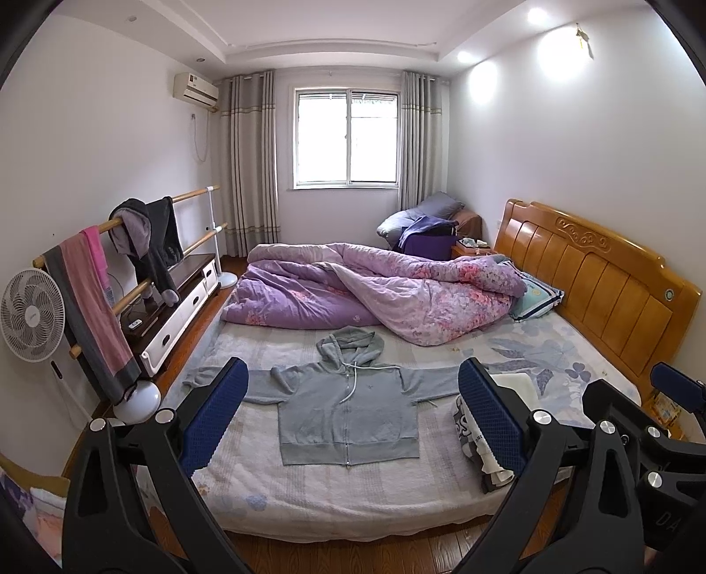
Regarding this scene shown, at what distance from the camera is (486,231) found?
2454mm

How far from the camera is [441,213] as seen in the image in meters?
2.717

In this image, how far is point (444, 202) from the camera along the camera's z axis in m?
2.852

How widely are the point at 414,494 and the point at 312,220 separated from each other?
10.541 ft

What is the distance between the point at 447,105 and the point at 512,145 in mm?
1521

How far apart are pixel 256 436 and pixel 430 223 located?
2.382m

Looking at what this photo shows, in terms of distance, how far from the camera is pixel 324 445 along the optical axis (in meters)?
0.694

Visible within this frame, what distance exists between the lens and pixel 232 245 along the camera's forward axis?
3.332 meters

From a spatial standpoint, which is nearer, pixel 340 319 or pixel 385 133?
pixel 340 319

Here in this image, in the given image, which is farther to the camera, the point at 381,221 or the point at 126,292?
the point at 381,221

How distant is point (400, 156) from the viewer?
303.3 centimetres

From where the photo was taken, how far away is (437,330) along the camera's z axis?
114.4 centimetres

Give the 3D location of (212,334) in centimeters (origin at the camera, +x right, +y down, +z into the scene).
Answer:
(-65.1, 22.7, 114.0)

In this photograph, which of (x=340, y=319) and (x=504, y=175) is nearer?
(x=340, y=319)

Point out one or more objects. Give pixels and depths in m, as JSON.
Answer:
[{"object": "grey hoodie", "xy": [349, 406], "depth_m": 0.832}]

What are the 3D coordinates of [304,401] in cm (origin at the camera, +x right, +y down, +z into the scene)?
(-15.9, 38.5, 84.3)

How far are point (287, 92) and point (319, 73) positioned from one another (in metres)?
0.454

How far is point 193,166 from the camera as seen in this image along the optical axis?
7.701 ft
